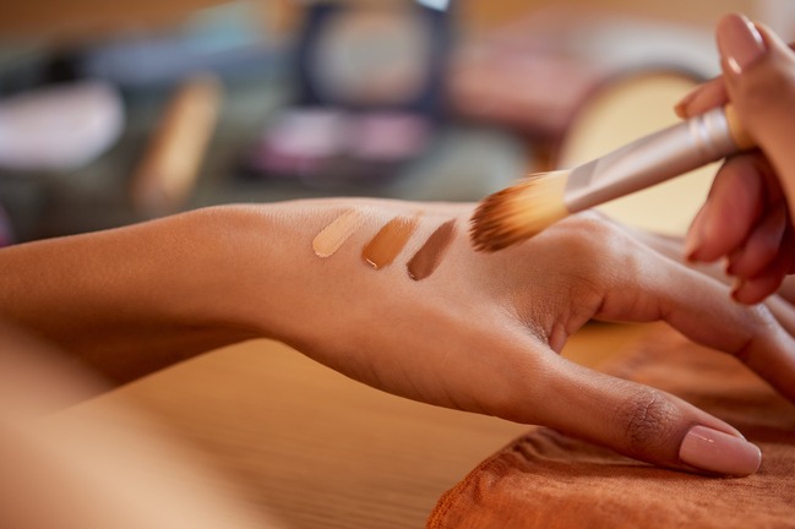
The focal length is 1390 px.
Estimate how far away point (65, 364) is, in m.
0.34
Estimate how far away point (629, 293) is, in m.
0.34
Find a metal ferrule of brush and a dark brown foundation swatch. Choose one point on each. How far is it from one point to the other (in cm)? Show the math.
Metal ferrule of brush: pixel (649, 161), depth ≈ 29.1 cm
Dark brown foundation swatch: pixel (431, 252), depth ≈ 33.4 cm
Difference in the image plane ≈ 5.1 cm
Depth difference = 33.4 - 29.1 = 4.3 cm
Straight-line distance = sqrt(difference in the image plane^2 + depth difference^2) = sqrt(5.1^2 + 4.3^2) = 6.7 cm
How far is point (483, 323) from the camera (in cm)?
31.4
